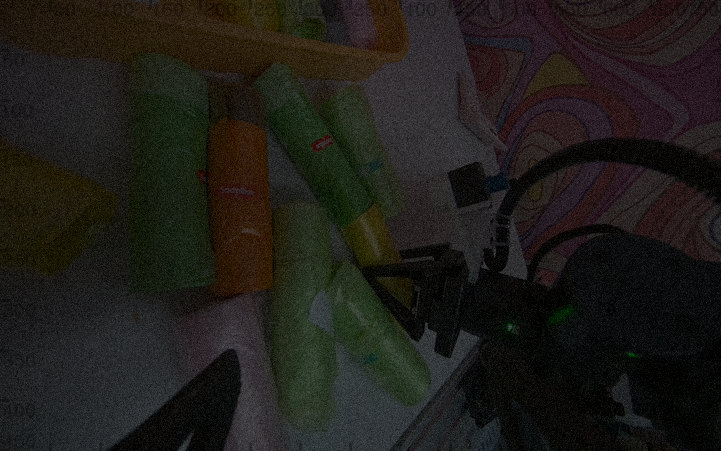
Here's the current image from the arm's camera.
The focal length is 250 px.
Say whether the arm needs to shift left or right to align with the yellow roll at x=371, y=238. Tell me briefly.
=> Pretty sure it's right.
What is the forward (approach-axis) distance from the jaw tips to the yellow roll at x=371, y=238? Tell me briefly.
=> It's 15.9 centimetres.
